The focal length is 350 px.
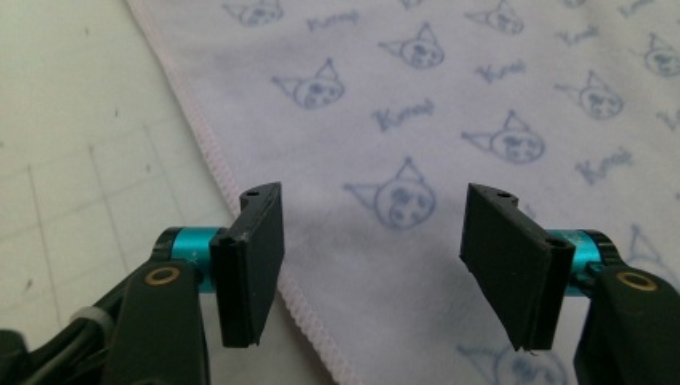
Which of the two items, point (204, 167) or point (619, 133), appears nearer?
point (204, 167)

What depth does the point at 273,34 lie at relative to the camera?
0.540 feet

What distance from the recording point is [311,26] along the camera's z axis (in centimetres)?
16.9

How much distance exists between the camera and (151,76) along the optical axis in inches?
5.74

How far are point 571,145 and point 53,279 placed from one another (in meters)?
0.19

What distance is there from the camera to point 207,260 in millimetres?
72

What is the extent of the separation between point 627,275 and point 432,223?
6.0cm

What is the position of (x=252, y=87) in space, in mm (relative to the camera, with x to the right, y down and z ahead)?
(-36, -44, 146)

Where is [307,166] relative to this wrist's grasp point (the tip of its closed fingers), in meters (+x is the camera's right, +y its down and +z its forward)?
(-0.022, -0.016, 0.015)

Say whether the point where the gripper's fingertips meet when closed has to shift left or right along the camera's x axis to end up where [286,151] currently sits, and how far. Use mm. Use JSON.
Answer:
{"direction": "left", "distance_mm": 30}

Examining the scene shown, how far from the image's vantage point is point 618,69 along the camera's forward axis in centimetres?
17.0

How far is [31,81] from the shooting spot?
5.52 inches

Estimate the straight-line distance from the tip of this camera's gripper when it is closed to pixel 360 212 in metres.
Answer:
0.008

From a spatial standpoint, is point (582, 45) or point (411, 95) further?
point (582, 45)

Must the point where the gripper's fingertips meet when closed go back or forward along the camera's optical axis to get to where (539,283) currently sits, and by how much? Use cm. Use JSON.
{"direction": "back", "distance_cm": 4.5}

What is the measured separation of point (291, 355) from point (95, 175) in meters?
0.09

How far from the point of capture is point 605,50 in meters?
0.18

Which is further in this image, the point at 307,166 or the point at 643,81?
the point at 643,81

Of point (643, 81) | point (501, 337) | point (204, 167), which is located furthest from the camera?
point (643, 81)

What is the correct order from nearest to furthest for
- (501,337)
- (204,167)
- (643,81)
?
1. (501,337)
2. (204,167)
3. (643,81)

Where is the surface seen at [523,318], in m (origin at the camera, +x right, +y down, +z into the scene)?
(0.038, 0.026, 0.071)

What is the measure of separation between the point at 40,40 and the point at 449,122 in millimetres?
182

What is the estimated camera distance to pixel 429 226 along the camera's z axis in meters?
0.12

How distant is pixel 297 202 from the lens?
0.382ft

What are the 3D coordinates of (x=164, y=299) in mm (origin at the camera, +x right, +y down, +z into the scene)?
(-29, 18, 57)

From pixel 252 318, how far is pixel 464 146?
4.14 inches

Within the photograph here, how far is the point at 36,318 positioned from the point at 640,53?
0.28 meters
